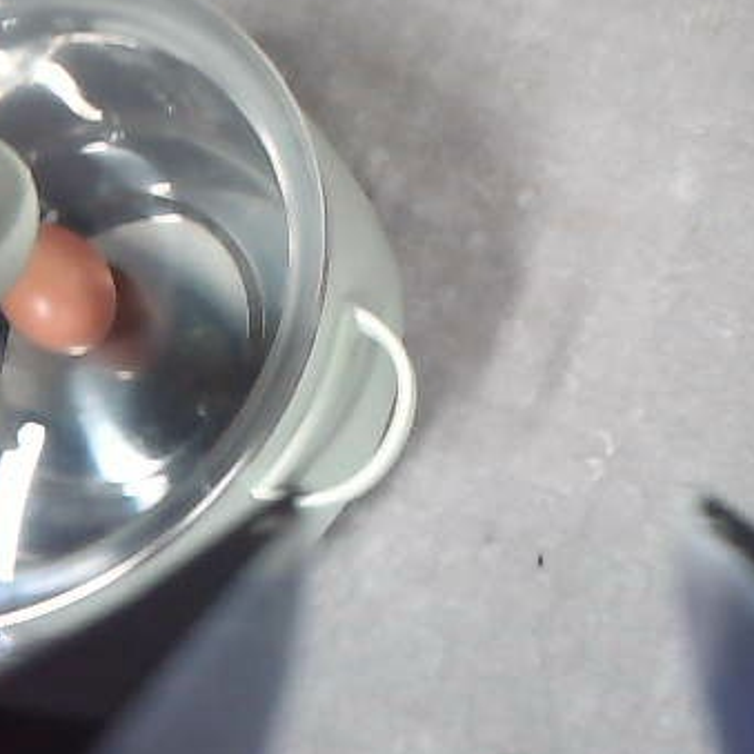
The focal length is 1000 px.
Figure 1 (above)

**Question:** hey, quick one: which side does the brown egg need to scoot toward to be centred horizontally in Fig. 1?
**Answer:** right

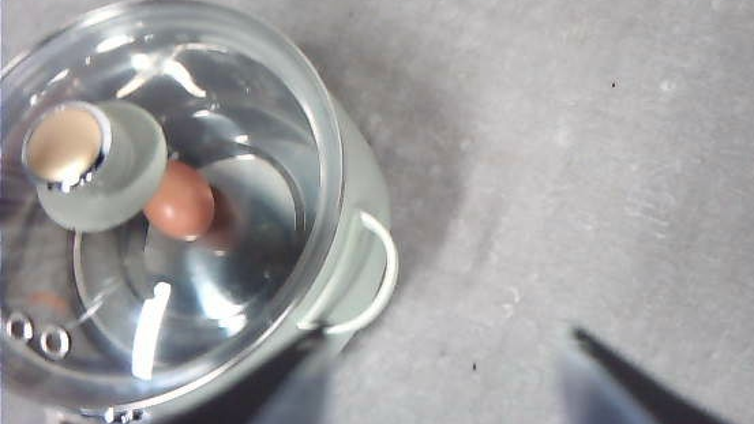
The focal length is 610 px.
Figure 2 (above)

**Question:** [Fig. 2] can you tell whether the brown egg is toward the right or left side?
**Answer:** left

